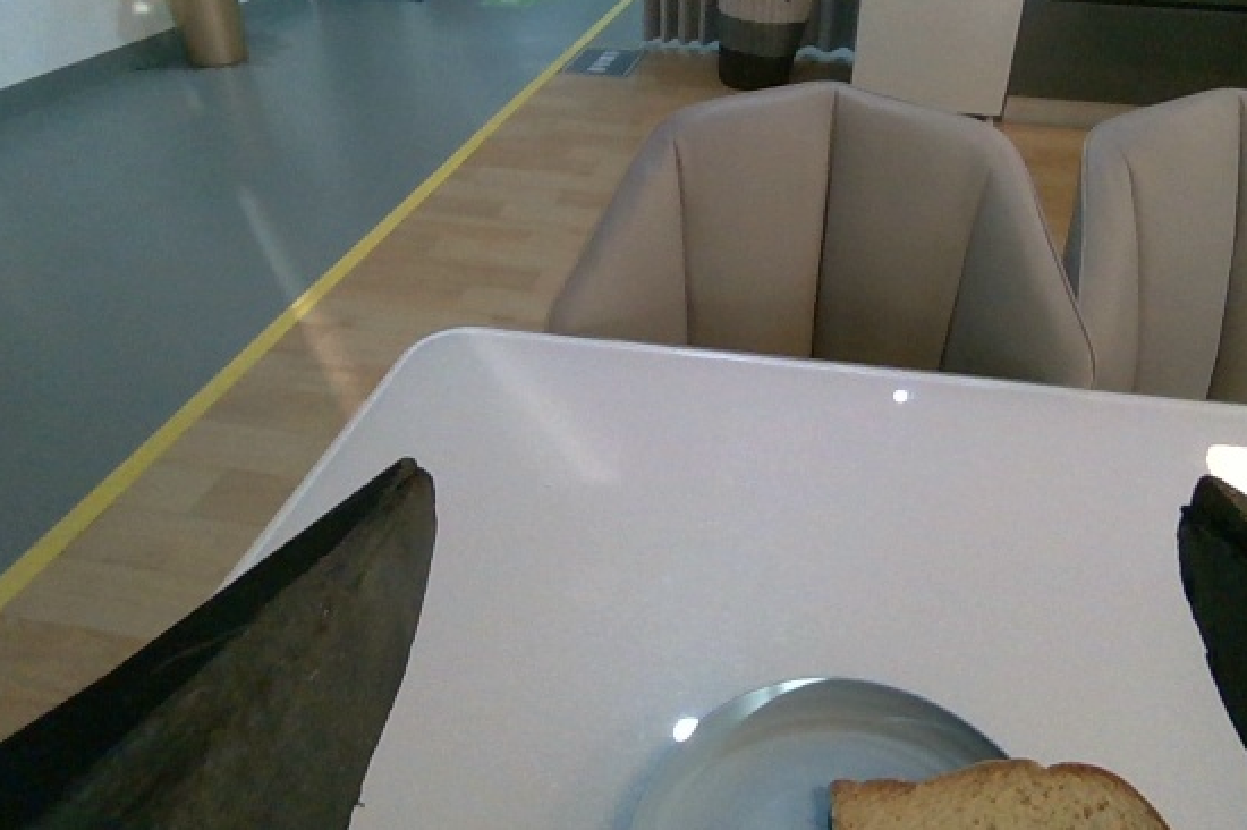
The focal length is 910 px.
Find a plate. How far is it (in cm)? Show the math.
Pixel: (756, 758)
Opposite edges: (660, 758), (998, 758)
Apparent size = 998 - 660 = 338 px
Real size ≈ 15.9 cm
Distance = focal length × real size / apparent size = 910 × 15.9 / 338 = 42.8 cm
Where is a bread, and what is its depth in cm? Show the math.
Pixel: (1005, 806)
Opposite edges: (830, 799), (1146, 799)
Apparent size = 1146 - 830 = 316 px
Real size ≈ 13.2 cm
Distance = focal length × real size / apparent size = 910 × 13.2 / 316 = 38.0 cm
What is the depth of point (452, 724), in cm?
46.1
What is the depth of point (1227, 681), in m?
0.092
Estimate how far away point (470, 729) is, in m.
0.458
